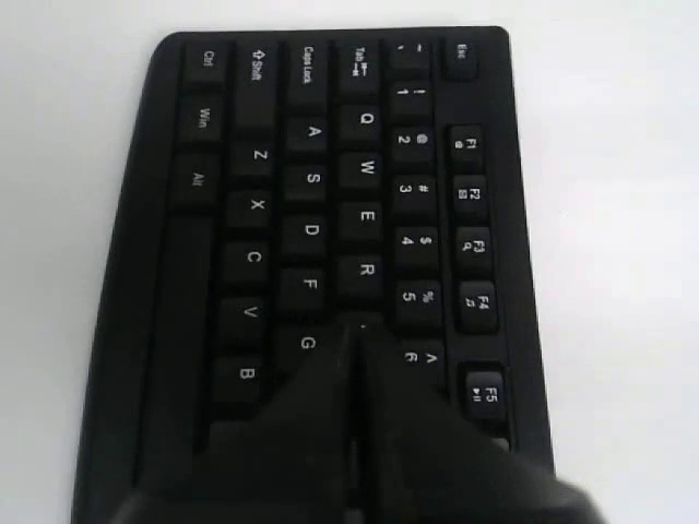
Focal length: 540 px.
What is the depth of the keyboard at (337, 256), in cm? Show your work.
True size ≈ 14.4 cm
Endpoints: (104, 281), (527, 237)
Size in pixels = √((527 − 104)² + (281 − 237)²) = 425 px
Depth = focal length × true size / size in pixels = 540 × 14.4 / 425 = 18.3 cm
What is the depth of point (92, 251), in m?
0.198
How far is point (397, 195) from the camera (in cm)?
18.4
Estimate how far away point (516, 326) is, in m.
0.172
